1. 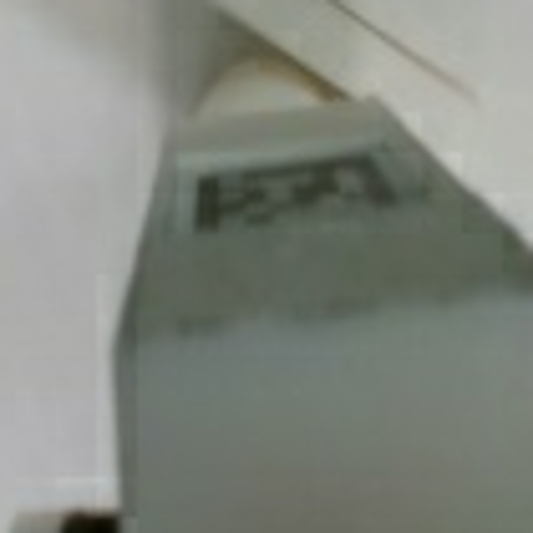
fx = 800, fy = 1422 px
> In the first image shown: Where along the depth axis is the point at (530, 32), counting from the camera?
0.124 meters
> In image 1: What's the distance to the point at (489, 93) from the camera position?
0.125 meters
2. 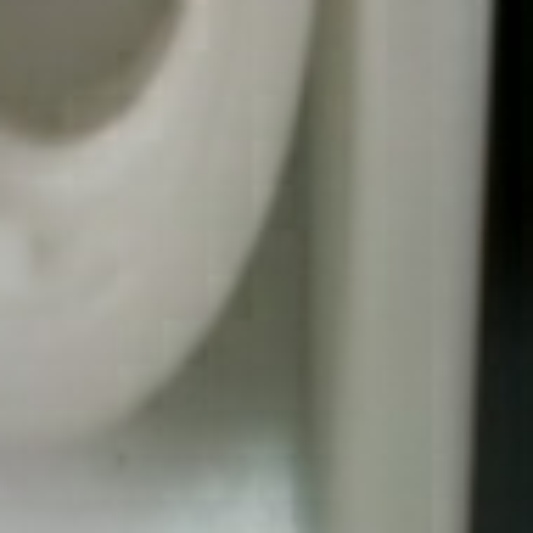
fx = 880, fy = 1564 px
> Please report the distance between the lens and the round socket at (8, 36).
0.084 meters
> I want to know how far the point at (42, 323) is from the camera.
0.071 meters
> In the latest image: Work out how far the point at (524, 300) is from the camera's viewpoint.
0.093 meters
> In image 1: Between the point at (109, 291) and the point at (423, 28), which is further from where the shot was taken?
the point at (109, 291)
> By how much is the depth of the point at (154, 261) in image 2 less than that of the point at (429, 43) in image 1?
0.051 meters
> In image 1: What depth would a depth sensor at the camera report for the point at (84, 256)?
0.148 meters
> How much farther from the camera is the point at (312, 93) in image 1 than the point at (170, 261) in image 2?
0.054 meters
